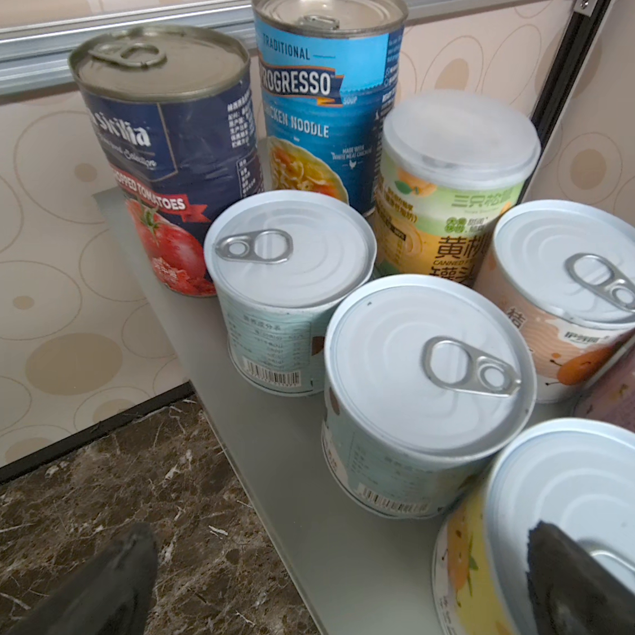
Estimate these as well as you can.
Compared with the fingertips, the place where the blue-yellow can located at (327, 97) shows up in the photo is higher.
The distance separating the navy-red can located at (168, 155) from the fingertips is 15.6 centimeters.
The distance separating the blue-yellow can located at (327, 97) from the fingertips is 20.2 centimeters.
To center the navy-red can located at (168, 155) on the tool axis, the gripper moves 7.2 centimeters left and 7.7 centimeters up.
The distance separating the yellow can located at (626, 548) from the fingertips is 7.8 centimeters.
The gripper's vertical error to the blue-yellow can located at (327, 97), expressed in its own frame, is 10.0 centimeters up.
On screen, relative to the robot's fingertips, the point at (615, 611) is lower.
